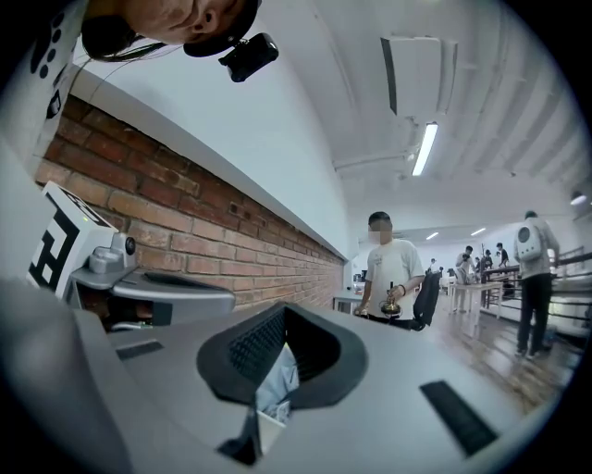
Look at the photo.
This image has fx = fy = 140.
camera range to the spot at x=337, y=187 (m) ... 2.04
depth to the spot at x=272, y=129 (m) ... 0.53
measured distance the spot at x=337, y=187 to the spot at x=341, y=242 (m) ... 0.85
line length the spot at x=395, y=133 to the spot at x=277, y=299 (m) ... 2.74
